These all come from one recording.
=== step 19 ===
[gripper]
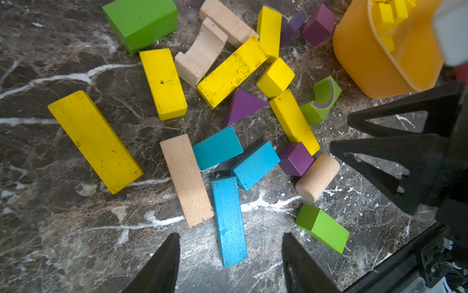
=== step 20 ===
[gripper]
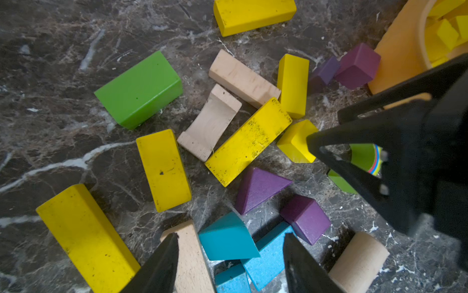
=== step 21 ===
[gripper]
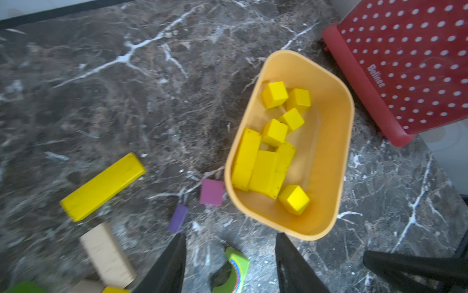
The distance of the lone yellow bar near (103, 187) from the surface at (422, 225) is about 57.1 cm.
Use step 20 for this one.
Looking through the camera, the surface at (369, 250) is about 17.6 cm away.
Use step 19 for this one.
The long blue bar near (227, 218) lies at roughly 18.7 cm from the camera.
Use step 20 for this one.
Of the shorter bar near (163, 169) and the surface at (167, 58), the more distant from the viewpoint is the surface at (167, 58).
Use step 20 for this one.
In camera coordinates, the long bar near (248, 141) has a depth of 16.0 cm.
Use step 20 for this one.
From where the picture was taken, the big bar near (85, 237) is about 12.9 cm away.
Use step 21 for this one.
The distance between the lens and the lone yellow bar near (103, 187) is 20.7 cm.
